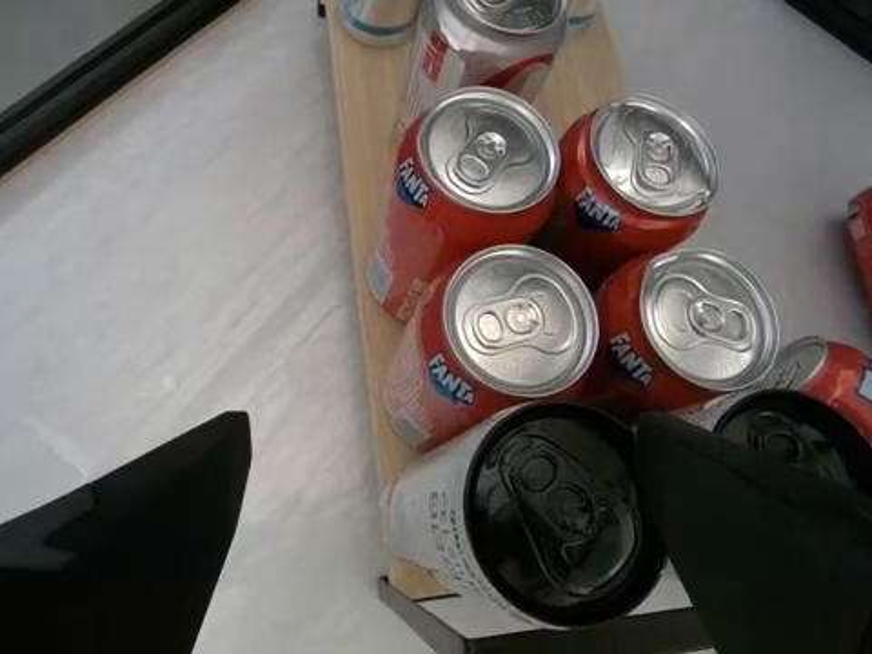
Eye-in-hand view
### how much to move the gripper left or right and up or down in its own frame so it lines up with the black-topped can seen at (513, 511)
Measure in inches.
Right by 0.9 in / down by 1.4 in.

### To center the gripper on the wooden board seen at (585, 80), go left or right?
Right.

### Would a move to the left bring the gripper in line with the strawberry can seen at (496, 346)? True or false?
False.

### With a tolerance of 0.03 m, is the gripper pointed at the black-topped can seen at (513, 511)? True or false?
False.

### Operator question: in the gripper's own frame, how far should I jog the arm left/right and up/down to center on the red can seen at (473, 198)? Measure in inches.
Right by 0.9 in / up by 1.1 in.

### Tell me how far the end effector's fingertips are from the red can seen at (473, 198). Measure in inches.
4.8 in.

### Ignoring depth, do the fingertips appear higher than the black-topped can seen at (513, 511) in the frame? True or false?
True.

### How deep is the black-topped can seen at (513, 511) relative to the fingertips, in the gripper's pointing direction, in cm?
2.5 cm.

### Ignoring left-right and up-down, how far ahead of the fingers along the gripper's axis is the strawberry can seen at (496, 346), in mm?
83 mm.

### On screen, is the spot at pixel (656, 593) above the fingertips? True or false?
False.

